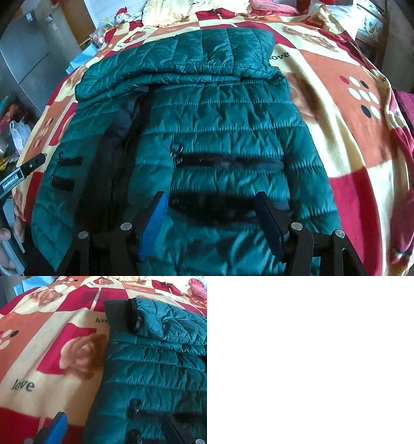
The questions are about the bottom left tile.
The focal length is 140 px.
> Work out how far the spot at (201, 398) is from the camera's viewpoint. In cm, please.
about 16.3 cm
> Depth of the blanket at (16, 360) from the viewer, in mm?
about 265 mm
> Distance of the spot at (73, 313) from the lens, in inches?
about 15.8 in
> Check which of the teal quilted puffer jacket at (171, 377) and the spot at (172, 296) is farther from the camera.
the spot at (172, 296)
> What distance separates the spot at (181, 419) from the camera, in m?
about 0.145 m
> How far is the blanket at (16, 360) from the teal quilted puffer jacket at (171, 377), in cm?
about 31.4 cm
